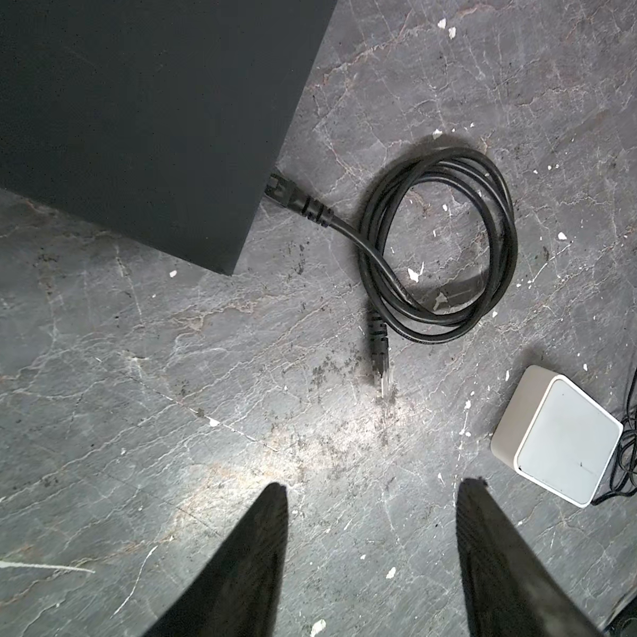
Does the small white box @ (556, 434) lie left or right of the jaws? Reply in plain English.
Confirmed: right.
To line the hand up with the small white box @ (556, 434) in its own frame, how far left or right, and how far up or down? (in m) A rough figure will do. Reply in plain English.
Move the gripper 0.13 m to the right and 0.10 m down.
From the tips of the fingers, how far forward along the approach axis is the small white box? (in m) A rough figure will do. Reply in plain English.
About 0.12 m, forward only.
